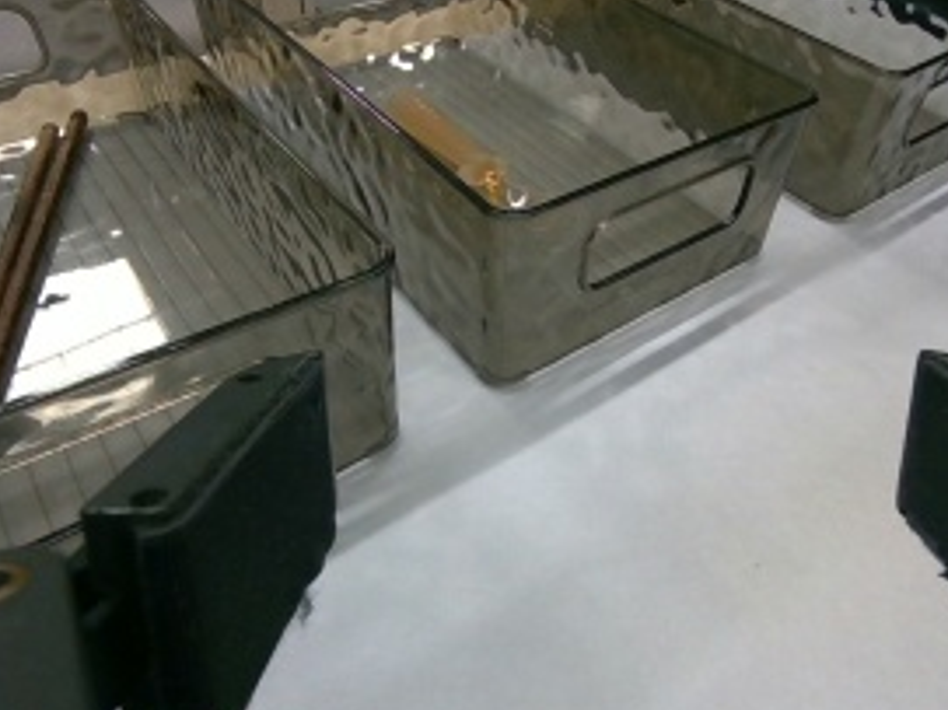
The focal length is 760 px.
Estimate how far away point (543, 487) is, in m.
0.244
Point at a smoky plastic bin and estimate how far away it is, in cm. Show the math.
Location: (627, 124)
Endpoints: (198, 4), (721, 272)
Apparent size = √((721 − 198)² + (272 − 4)²) = 588 px
Physical size ≈ 27.0 cm
Distance = focal length × physical size ÷ apparent size = 760 × 27.0 ÷ 588 = 34.9 cm
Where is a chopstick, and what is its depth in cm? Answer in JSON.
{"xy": [5, 309], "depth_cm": 26.9}
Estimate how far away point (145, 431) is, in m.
0.240
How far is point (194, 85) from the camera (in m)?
0.291
